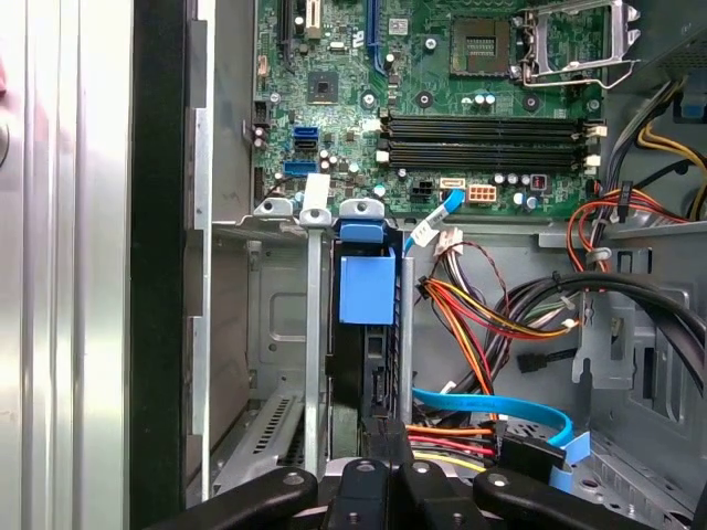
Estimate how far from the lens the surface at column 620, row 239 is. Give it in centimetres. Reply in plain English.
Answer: Somewhere near 27.9 centimetres.
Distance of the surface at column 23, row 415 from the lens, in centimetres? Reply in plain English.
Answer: It's 33.4 centimetres away.
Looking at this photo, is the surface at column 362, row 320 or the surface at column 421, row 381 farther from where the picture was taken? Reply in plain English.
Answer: The surface at column 421, row 381, I'd say.
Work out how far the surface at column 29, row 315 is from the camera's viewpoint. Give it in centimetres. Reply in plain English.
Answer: Looks like 33.2 centimetres.
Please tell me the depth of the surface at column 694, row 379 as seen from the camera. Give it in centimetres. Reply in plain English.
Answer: The depth is 19.8 centimetres.
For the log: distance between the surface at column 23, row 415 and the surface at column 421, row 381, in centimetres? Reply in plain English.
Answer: Close to 30.7 centimetres.
